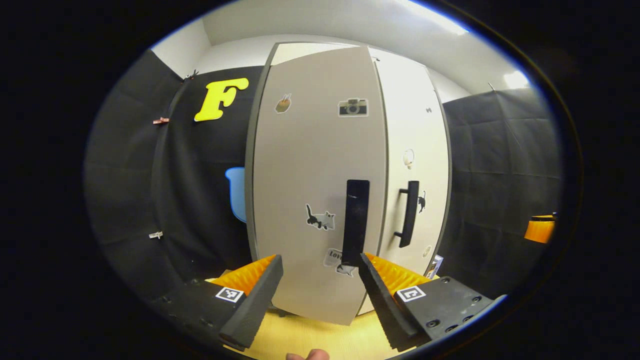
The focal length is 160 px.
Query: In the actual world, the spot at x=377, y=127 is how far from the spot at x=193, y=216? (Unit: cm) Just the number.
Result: 92.5
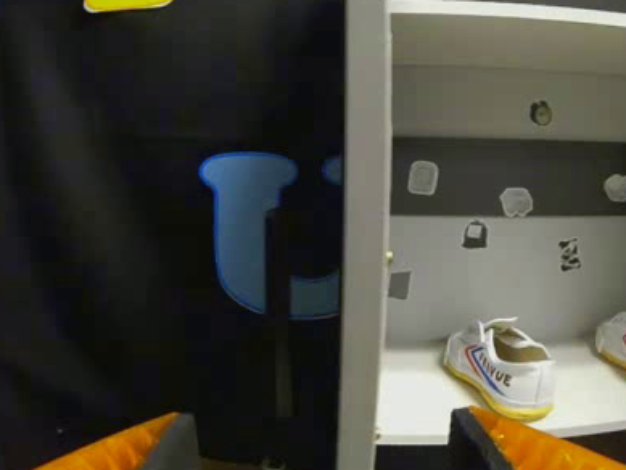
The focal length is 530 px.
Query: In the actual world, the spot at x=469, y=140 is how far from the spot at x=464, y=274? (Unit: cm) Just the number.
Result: 20.9
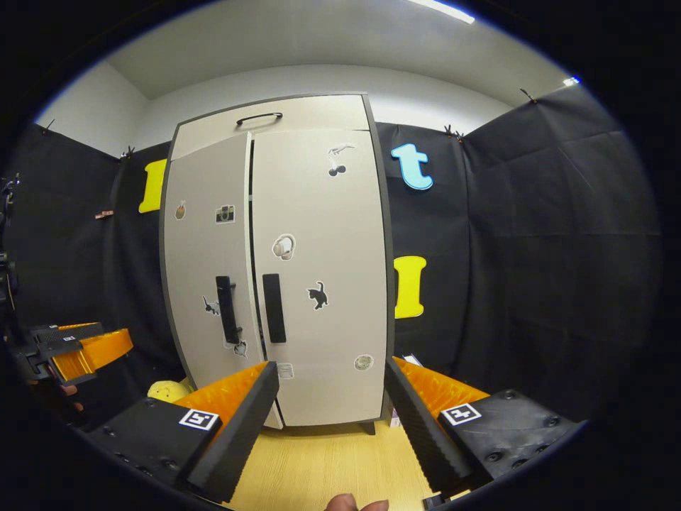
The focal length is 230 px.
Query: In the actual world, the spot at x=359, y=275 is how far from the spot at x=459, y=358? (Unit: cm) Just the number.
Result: 108.7
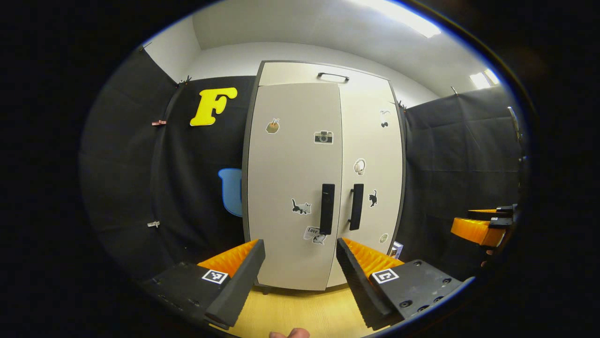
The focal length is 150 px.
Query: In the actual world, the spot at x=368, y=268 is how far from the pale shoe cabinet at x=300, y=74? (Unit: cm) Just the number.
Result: 58.9
